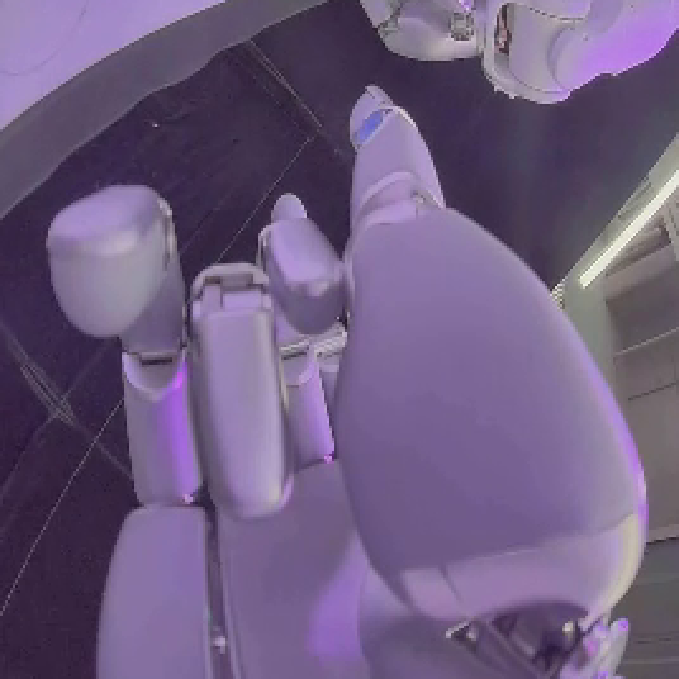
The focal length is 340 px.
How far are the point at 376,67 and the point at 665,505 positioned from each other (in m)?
2.97

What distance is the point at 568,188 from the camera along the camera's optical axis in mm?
1025

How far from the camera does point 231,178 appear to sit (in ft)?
2.75

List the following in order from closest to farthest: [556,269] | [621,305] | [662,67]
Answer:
[662,67] < [556,269] < [621,305]

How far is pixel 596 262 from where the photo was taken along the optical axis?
82.72 inches

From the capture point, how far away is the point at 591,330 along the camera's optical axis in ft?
7.73

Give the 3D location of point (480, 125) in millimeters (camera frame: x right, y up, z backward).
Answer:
(466, 568, -978)

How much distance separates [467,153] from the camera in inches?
41.32

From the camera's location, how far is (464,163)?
107.5cm

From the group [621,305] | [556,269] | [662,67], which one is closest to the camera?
[662,67]

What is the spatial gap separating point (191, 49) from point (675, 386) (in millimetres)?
3335

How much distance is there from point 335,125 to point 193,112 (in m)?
0.48

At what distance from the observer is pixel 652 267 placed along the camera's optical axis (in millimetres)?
2157

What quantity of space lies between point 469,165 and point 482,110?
0.17 metres

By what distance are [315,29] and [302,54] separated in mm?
76

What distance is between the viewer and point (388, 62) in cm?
89.2

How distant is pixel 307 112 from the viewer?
990mm

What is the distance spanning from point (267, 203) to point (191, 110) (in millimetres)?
285

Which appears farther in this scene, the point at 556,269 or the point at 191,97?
the point at 556,269

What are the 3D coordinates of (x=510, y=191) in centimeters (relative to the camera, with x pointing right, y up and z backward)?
(62.6, 42.3, -109.5)

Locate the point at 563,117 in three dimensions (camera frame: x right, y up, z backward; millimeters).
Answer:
(755, 581, -880)

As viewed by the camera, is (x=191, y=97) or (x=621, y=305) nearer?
(x=191, y=97)
